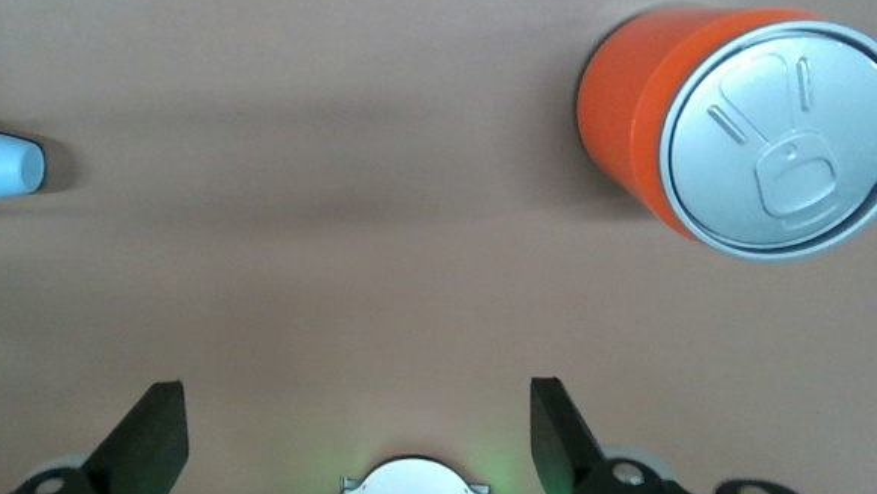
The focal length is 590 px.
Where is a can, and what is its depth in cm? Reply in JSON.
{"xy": [731, 118], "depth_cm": 38.9}
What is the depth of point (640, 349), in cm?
66.1
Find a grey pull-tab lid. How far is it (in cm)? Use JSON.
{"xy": [767, 156], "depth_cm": 39.1}
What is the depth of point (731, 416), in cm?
67.6
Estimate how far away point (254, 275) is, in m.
0.67
